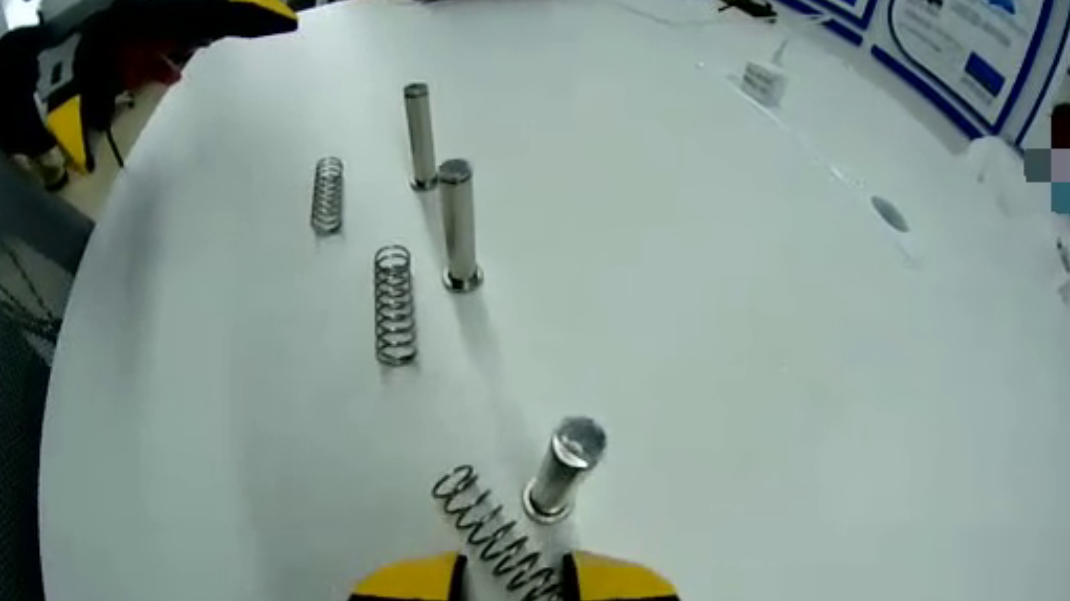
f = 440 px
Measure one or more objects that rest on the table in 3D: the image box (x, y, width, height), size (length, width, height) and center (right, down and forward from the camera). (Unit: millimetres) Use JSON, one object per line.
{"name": "silver metal pin", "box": [521, 417, 86, 107], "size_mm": [14, 12, 58], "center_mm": [6, 47, 108]}
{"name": "silver metal pin", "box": [438, 159, 46, 134], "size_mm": [13, 7, 58], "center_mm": [-27, -25, 161]}

